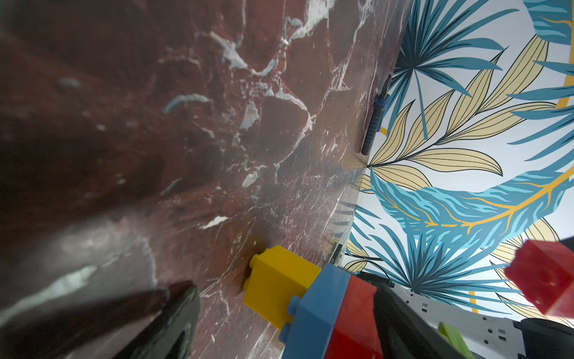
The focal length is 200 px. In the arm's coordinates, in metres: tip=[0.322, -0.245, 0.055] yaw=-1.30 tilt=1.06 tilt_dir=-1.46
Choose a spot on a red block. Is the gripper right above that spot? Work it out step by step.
Red block: at (353, 342)
Where the gripper would land: (225, 255)
Error right in the picture ≈ 0.003 m
Error up in the picture ≈ -0.014 m
Picture right, in the arm's axes = (cos(yaw), sin(yaw)) = (cos(-1.30), sin(-1.30)) = (0.267, -0.964)
Picture up, in the arm's axes = (-sin(yaw), cos(yaw)) = (0.964, 0.267)
Move = error right × picture right + error up × picture up = 0.003 × (0.267, -0.964) + (-0.014) × (0.964, 0.267) = (-0.013, -0.007) m
Goal = tip + move = (0.322, -0.245) + (-0.013, -0.007) = (0.309, -0.252) m
Length of the move = √((-0.013)² + (-0.007)²) = 0.015 m
Lined up (within 0.02 m)? 0.015 < 0.02, so yes
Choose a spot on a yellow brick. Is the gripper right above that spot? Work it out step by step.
Yellow brick: at (284, 274)
Where the gripper would land: (225, 255)
Error right in the picture ≈ 0.018 m
Error up in the picture ≈ -0.022 m
Picture right, in the arm's axes = (cos(yaw), sin(yaw)) = (cos(-1.30), sin(-1.30)) = (0.267, -0.964)
Picture up, in the arm's axes = (-sin(yaw), cos(yaw)) = (0.964, 0.267)
Move = error right × picture right + error up × picture up = 0.018 × (0.267, -0.964) + (-0.022) × (0.964, 0.267) = (-0.016, -0.023) m
Goal = tip + move = (0.322, -0.245) + (-0.016, -0.023) = (0.306, -0.268) m
Length of the move = √((-0.016)² + (-0.023)²) = 0.028 m
Lined up (within 0.02 m)? 0.028 ≥ 0.02, so no
